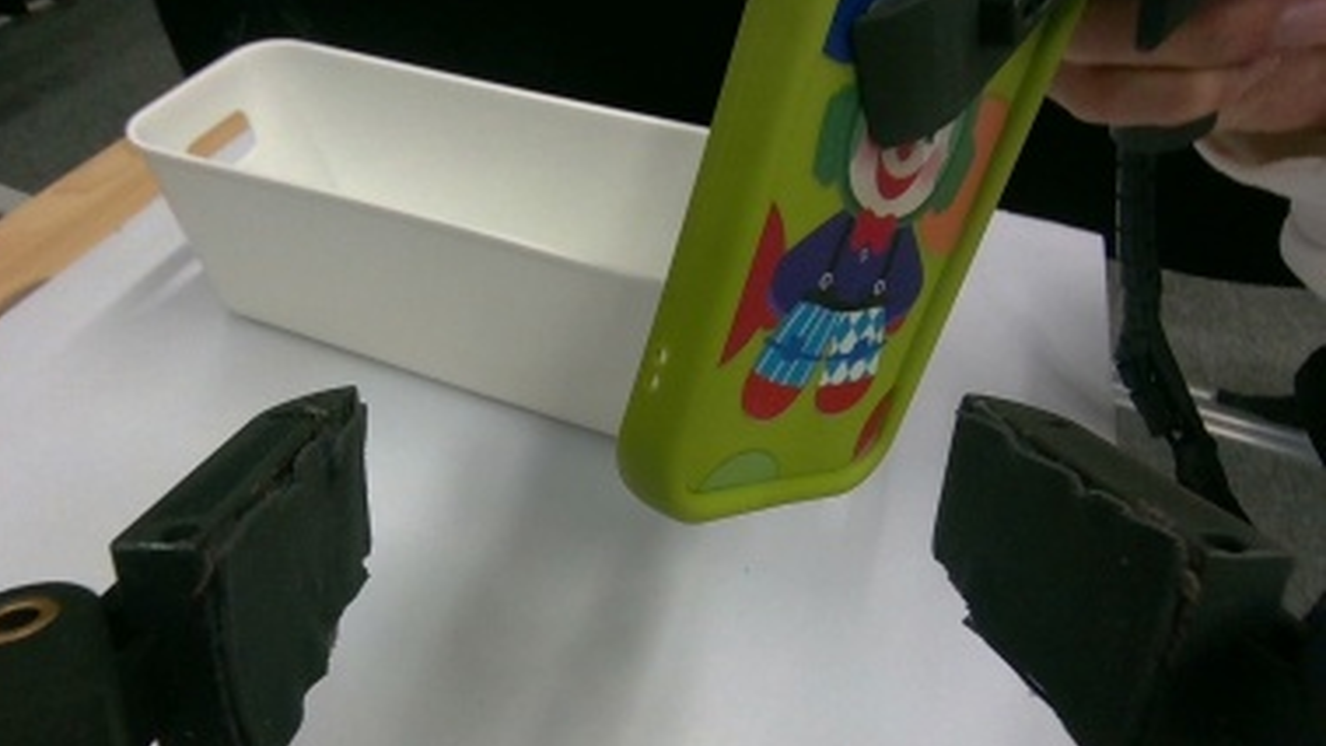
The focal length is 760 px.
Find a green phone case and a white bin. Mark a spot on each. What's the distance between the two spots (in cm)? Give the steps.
Green phone case: pixel (834, 225), depth ~ 12.8 cm
White bin: pixel (516, 208), depth ~ 35.2 cm
Difference across the image ~ 9.7 cm
Depth difference = 35.2 - 12.8 = 22.4 cm
Distance = sqrt(difference across the image**2 + depth difference**2) = sqrt(9.7**2 + 22.4**2) = 24.4 cm
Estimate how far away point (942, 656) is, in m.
0.262
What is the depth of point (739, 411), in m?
0.135
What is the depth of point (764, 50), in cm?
10.8
